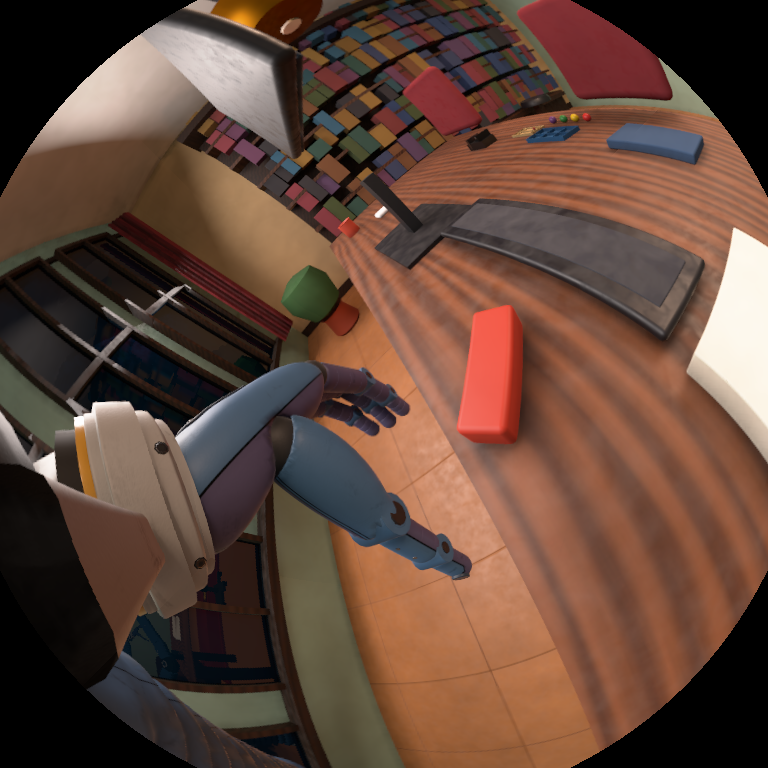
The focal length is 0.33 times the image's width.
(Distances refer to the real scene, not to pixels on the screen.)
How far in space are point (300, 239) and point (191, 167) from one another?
69.87 inches

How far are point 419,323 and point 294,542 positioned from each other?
136.3cm

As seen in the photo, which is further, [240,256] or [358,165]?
[240,256]

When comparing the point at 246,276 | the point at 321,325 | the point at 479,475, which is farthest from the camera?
the point at 321,325

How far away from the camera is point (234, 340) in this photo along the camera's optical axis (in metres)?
1.93

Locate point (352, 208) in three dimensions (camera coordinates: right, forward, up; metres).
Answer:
(-0.325, 2.212, 1.809)

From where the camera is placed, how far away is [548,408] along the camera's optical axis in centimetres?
24.6

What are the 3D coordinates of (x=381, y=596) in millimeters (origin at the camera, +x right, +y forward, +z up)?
(-12, 978, -1061)

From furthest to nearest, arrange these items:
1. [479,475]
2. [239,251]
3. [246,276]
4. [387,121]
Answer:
1. [246,276]
2. [239,251]
3. [387,121]
4. [479,475]

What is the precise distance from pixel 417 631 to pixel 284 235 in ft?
11.88

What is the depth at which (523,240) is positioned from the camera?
340mm

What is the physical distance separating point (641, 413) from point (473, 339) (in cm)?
22.0

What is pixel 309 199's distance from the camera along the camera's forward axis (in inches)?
79.98

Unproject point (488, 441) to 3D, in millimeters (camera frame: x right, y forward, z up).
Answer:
(117, 266, -64)

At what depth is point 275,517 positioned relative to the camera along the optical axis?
123.8 centimetres

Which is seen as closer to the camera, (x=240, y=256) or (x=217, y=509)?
(x=217, y=509)

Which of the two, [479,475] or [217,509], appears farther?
[479,475]

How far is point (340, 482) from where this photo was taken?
0.08m

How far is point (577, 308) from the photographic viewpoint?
261 millimetres

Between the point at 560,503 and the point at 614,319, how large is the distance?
0.22m

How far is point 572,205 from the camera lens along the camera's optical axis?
1.045 ft

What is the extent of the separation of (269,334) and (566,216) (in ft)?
9.48

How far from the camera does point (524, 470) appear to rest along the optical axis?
0.774ft
